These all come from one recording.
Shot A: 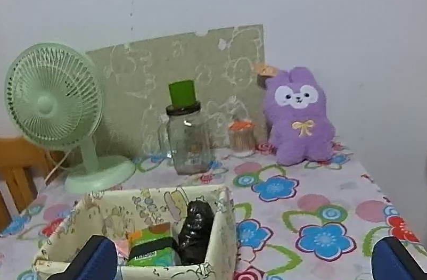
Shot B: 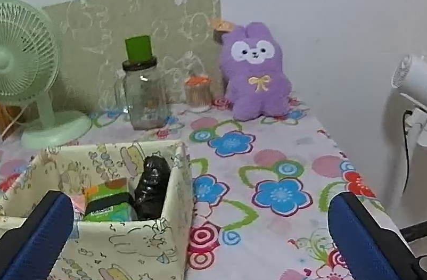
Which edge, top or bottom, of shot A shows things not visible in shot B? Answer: top
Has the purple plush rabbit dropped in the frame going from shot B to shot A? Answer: yes
